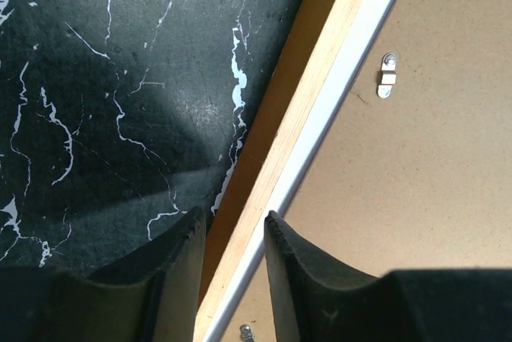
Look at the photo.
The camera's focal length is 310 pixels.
Estimate how much forward motion is left before the fingertips draw level with the small metal clip at pixel 389,59.
Answer: 0.075 meters in the pointing direction.
How far do the fingertips need to slide left or right to match up with the small metal clip at pixel 389,59?
Answer: That's 0.085 meters to the right.
